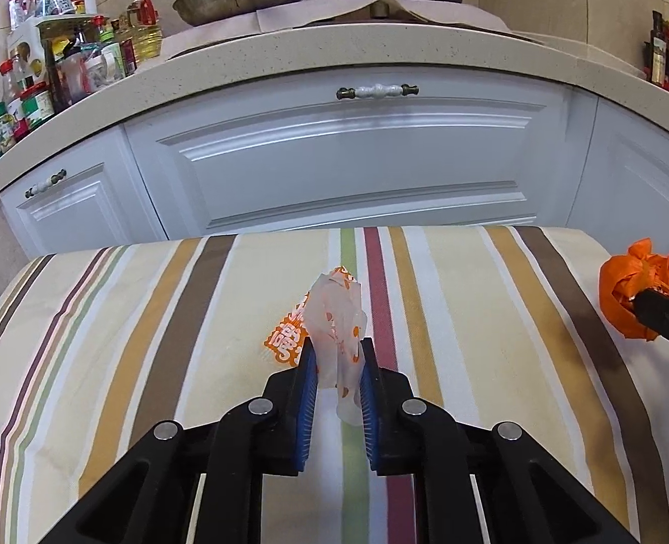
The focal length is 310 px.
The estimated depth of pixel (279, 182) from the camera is 47.1 cm.
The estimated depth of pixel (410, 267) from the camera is 22.4 cm.
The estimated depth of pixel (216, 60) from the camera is 31.9 cm.
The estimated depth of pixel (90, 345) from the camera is 19.0 cm.
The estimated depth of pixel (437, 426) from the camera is 6.5 cm.
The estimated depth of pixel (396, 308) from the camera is 19.7 cm.
